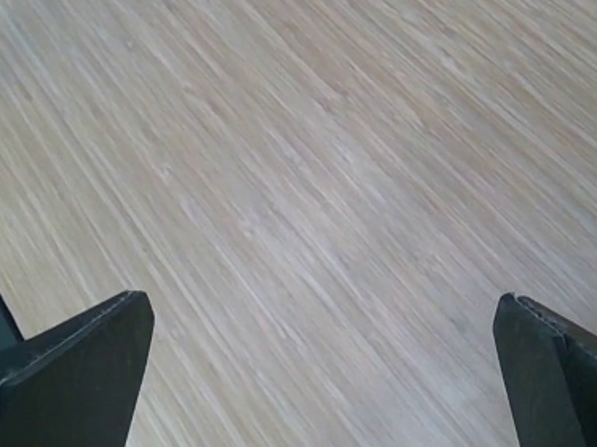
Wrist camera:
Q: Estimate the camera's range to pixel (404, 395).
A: 310 mm
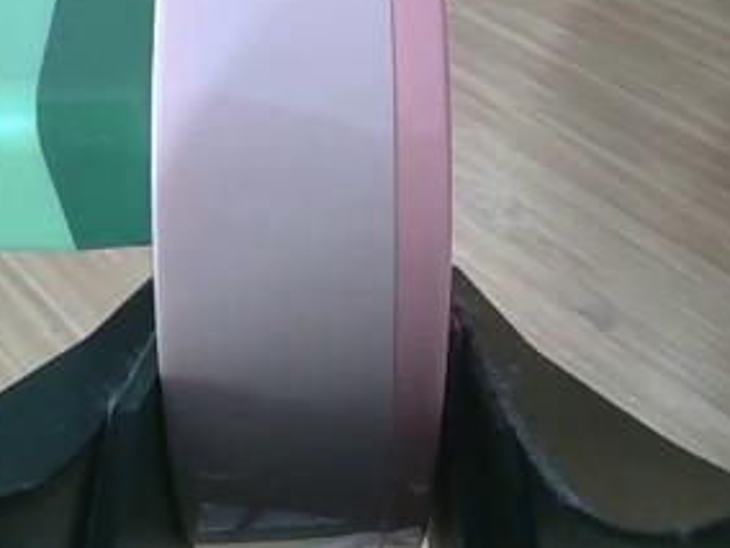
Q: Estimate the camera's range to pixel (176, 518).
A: 109 mm
